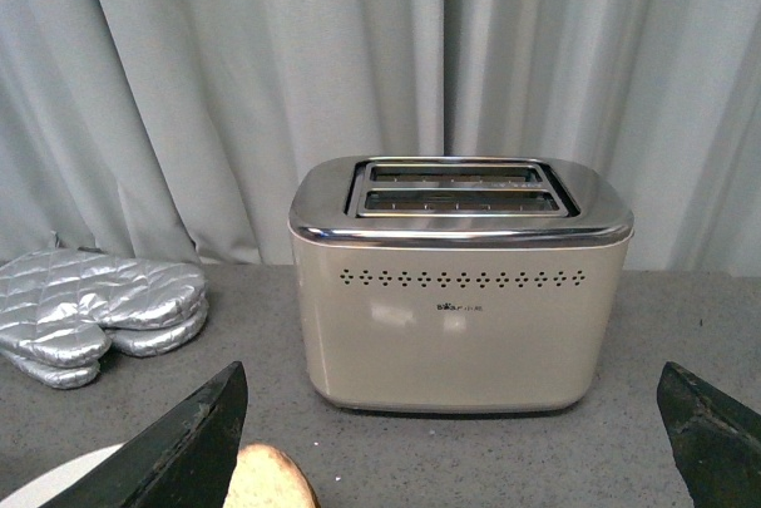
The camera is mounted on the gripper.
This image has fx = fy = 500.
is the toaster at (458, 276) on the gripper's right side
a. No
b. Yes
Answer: b
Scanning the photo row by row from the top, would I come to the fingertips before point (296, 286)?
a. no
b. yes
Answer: a
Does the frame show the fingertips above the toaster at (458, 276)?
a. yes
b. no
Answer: b
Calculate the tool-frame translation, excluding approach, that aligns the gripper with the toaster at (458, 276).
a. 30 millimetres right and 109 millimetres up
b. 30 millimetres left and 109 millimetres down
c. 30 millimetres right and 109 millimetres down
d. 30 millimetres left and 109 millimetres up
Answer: c
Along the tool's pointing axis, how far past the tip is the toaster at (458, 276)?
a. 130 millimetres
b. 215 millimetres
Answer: b
